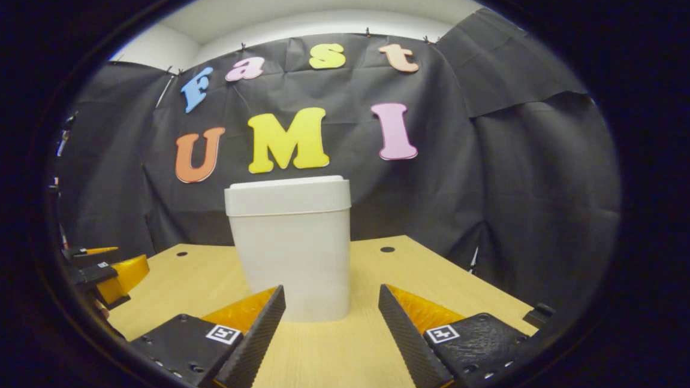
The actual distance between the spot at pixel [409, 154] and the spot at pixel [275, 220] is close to 0.65 m.
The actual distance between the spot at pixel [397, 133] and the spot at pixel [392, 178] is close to 0.21 m.
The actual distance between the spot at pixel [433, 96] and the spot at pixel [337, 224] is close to 0.89 m.
